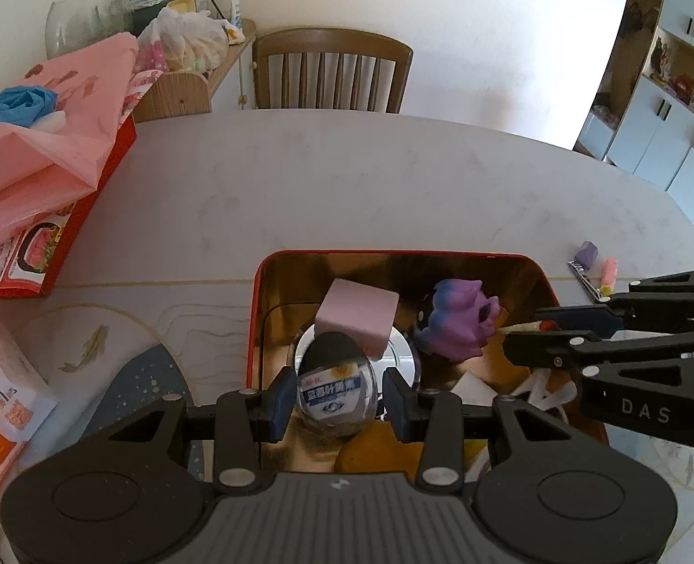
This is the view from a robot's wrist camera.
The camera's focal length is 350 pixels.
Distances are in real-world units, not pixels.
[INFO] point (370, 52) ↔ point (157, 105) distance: 67.5 centimetres.
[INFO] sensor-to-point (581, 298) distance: 28.1 centimetres.
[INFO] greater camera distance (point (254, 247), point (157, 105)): Point (157, 105).
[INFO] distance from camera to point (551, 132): 114.6 centimetres.
